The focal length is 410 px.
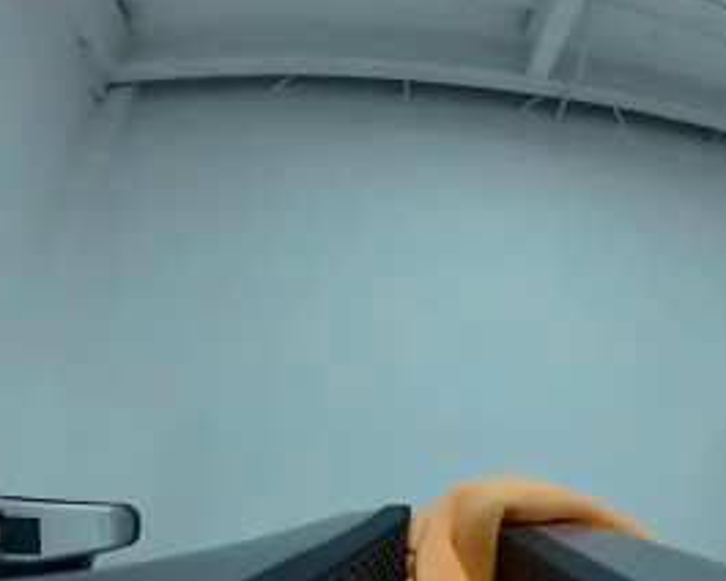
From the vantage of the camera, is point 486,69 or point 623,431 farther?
point 486,69

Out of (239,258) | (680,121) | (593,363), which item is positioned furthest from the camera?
(680,121)

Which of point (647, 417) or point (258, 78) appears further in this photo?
point (258, 78)

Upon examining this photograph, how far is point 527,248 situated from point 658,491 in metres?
1.035

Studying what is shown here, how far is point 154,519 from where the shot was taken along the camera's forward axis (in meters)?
1.162

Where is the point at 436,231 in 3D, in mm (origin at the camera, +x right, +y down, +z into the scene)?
(273, -224, 1537)

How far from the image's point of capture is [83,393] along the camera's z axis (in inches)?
52.10

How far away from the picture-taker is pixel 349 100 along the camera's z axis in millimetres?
1824

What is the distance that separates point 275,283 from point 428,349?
57.6cm

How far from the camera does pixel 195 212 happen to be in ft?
5.239

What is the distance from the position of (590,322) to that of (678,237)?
68.7cm

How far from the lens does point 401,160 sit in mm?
1676

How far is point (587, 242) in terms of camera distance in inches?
59.29

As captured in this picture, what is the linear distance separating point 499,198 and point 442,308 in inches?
21.60

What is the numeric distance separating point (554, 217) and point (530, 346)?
57.9cm

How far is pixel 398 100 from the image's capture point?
5.974 feet

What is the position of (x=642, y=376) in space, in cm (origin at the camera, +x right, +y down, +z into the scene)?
(101.4, 31.6, 127.2)

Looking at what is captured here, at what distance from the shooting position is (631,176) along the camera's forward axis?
1643 millimetres

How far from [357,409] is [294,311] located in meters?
0.395

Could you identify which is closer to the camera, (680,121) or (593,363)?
(593,363)

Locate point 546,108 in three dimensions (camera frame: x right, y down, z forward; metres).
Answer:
(0.863, -0.913, 1.810)

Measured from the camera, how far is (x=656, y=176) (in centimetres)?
164.4

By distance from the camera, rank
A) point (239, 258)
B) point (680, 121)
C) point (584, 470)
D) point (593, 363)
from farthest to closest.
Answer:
point (680, 121), point (239, 258), point (593, 363), point (584, 470)
